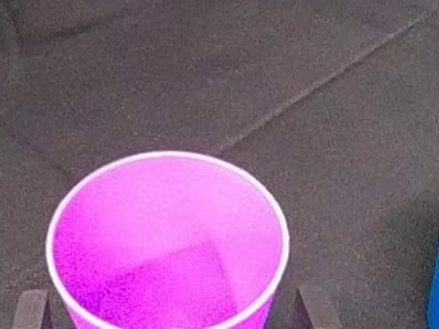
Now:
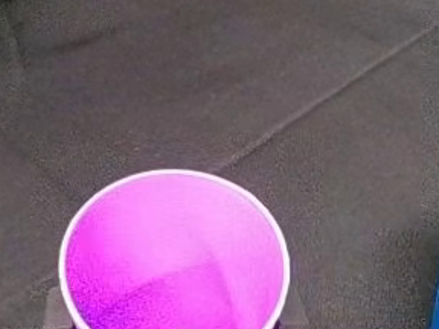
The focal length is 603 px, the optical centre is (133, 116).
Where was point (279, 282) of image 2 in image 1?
[277, 259]
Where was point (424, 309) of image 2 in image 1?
[422, 288]
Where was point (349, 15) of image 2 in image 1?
[347, 0]
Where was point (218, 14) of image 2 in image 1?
[216, 0]
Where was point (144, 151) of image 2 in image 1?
[142, 135]
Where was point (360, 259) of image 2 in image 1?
[358, 239]
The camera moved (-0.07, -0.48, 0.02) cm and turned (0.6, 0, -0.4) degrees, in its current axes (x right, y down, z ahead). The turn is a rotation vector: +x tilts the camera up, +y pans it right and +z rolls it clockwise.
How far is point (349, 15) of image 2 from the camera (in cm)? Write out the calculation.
Match in image 1: (347, 0)
Lens distortion: small
Corrected for the turn = (347, 0) rotated by (-0.6, 0, 0.4) degrees = (347, 8)
Parallax in y = 8 - 15 = -7 px, too small to triangulate
Depth: about 41.6 cm
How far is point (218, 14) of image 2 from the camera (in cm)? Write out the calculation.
Match in image 1: (216, 0)
Lens distortion: small
Corrected for the turn = (216, 0) rotated by (-0.6, 0, 0.4) degrees = (217, 7)
Parallax in y = 7 - 14 = -7 px, too small to triangulate
Depth: about 43.1 cm
